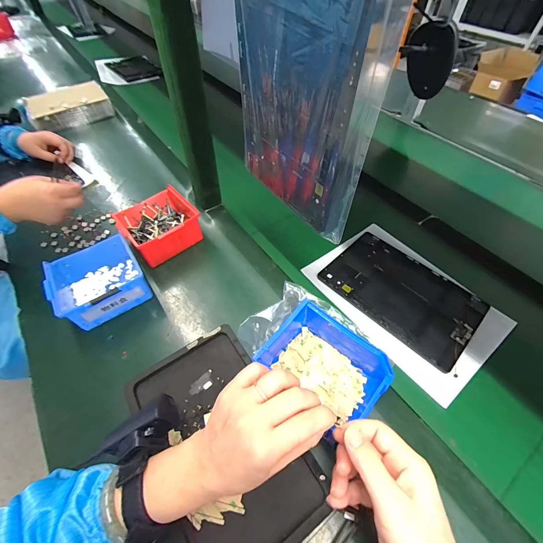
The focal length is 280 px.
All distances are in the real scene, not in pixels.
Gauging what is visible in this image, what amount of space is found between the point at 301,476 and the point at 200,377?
0.553ft

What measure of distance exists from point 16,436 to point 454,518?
1572mm

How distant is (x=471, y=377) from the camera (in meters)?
0.388

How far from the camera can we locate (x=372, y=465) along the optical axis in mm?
207

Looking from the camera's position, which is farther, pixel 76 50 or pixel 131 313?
pixel 76 50

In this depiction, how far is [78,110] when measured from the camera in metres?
1.141

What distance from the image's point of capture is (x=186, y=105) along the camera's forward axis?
0.427 metres

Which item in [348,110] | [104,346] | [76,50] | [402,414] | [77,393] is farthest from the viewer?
[76,50]

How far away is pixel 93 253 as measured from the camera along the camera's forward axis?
0.550 m

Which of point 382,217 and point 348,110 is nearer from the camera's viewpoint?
point 348,110

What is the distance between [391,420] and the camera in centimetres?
34.9

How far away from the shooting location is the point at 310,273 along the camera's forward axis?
19.77 inches

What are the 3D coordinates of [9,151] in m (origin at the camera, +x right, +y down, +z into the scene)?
(-1.190, -0.547, 1.272)

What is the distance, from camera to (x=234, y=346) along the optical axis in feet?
1.300

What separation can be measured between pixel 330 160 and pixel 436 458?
356mm

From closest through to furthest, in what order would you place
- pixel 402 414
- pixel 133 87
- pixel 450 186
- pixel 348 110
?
pixel 348 110
pixel 402 414
pixel 450 186
pixel 133 87

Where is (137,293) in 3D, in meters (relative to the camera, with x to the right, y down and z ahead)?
(-0.220, 0.036, 0.457)

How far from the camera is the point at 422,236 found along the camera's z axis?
0.565 m

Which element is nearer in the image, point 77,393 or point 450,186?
point 77,393

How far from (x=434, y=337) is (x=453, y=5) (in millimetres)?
786

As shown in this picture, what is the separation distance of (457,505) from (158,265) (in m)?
0.548

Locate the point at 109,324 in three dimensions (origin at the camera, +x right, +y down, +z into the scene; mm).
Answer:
(-266, 86, 460)

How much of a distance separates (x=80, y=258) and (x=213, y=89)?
0.394 m
